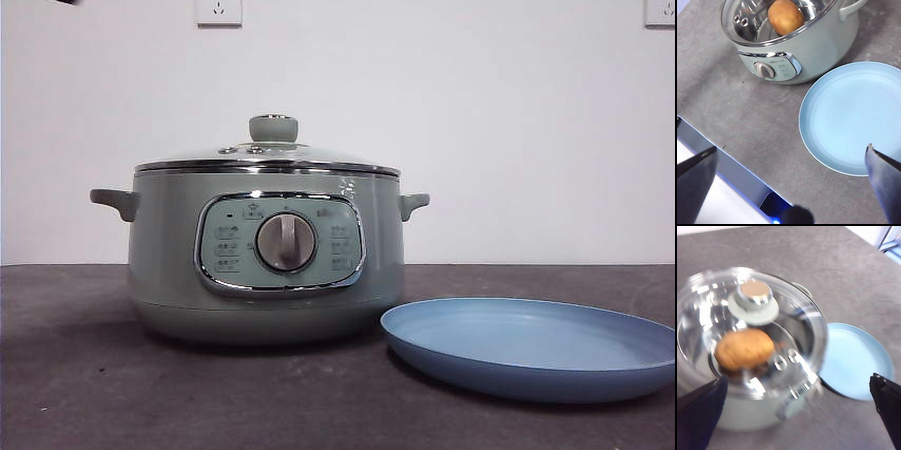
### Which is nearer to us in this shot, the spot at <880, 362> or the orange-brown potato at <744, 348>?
the orange-brown potato at <744, 348>

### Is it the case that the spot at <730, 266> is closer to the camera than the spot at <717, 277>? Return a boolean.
false

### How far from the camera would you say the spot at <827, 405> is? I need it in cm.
41.3 cm

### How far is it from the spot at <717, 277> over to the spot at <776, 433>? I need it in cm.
28.1 cm

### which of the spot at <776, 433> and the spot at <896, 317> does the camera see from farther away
the spot at <896, 317>

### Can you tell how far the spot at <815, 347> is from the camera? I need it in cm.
33.0 cm

